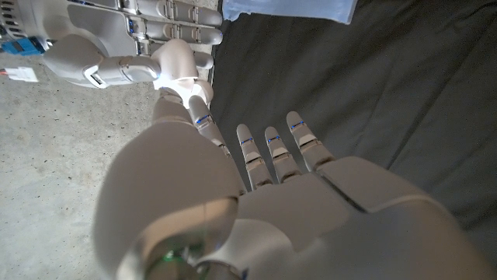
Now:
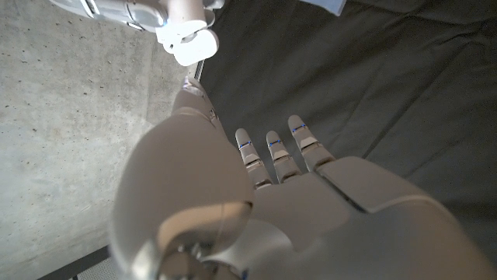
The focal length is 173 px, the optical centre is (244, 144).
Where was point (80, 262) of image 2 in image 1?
out of view
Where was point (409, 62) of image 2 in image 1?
[431, 45]
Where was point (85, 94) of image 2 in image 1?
[108, 137]
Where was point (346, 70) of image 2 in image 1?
[359, 66]
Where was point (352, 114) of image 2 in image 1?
[374, 110]
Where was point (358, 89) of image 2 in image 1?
[376, 83]
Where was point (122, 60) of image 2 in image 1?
[138, 99]
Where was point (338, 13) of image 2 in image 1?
[348, 21]
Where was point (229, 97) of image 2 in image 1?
[241, 114]
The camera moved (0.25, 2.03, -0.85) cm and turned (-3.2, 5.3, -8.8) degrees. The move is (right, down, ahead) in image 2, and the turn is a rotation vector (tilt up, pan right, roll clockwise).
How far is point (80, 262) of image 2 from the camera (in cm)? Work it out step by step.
Match in image 1: out of view, so can't triangulate
Depth by eye ~ 101.8 cm
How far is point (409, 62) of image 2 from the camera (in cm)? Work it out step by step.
Match in image 1: (431, 45)
Lens distortion: small, but non-square pixels can throw off triangulation
Depth by eye ~ 38.6 cm
